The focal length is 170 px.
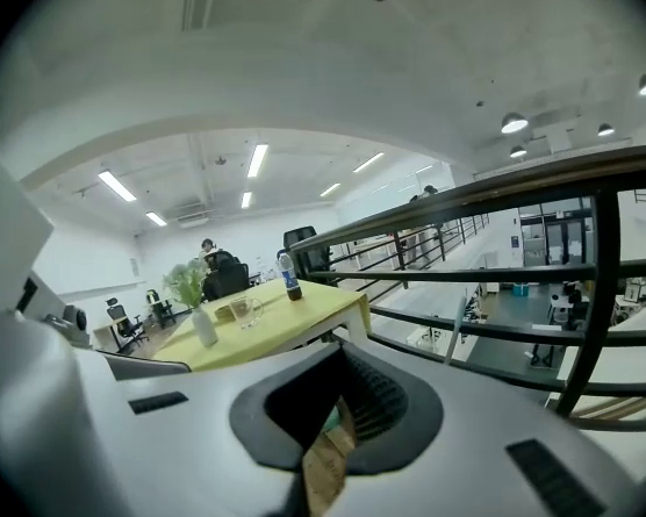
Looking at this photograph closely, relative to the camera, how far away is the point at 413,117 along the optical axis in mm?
2145

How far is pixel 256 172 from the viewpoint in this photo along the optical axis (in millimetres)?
3505

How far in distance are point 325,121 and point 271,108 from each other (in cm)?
56.8

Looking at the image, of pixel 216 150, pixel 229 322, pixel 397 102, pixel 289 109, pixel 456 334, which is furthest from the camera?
pixel 216 150

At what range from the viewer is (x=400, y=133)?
2.089 meters

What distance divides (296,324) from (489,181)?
63.5cm

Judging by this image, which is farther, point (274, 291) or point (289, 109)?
point (289, 109)

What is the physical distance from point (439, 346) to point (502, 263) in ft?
13.520

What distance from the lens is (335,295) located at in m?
0.690

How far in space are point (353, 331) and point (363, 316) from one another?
7.0cm

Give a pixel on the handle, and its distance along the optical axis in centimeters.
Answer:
[460, 320], 43.9 centimeters

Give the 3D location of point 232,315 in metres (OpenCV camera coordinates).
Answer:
(-0.424, 0.264, 0.762)

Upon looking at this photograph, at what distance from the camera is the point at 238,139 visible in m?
3.159

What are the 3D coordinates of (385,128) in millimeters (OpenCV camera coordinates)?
(794, -1743, 1928)

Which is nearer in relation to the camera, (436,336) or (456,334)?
(456,334)

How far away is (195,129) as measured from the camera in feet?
3.588

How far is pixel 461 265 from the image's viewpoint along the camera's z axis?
248.0cm

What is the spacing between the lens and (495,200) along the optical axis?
0.274 m
